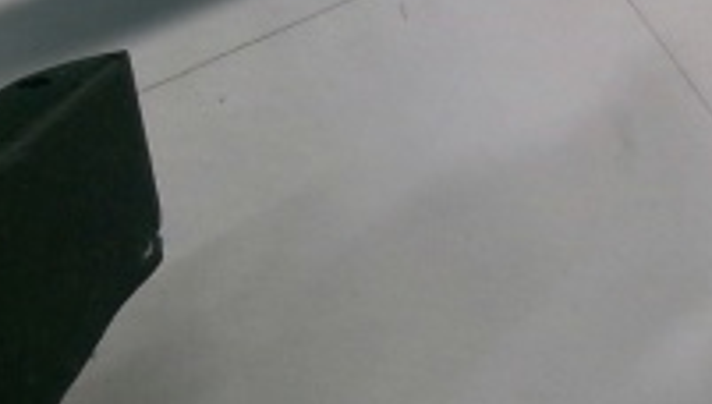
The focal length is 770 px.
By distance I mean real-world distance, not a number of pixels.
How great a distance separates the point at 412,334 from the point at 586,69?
60 mm

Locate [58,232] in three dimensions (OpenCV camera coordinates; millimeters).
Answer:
(-27, 3, 74)

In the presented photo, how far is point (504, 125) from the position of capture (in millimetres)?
137

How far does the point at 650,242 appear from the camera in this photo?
131 millimetres

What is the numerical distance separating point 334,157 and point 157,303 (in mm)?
36

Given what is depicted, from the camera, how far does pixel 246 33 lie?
140 mm

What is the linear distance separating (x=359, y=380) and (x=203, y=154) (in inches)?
1.78

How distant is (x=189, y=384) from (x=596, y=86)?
3.43 inches

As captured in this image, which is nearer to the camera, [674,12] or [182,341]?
[182,341]

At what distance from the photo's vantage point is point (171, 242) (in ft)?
0.419

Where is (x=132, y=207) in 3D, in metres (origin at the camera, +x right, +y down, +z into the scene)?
(-0.023, 0.000, 0.085)

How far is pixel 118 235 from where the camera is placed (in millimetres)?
84

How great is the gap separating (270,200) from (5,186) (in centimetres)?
6.5

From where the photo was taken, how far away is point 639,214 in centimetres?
13.3

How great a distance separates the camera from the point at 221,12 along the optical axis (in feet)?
0.463

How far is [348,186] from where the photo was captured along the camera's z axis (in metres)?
0.132

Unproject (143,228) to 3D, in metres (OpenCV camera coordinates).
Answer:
(-0.023, 0.003, 0.088)

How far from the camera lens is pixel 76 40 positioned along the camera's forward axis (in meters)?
0.138
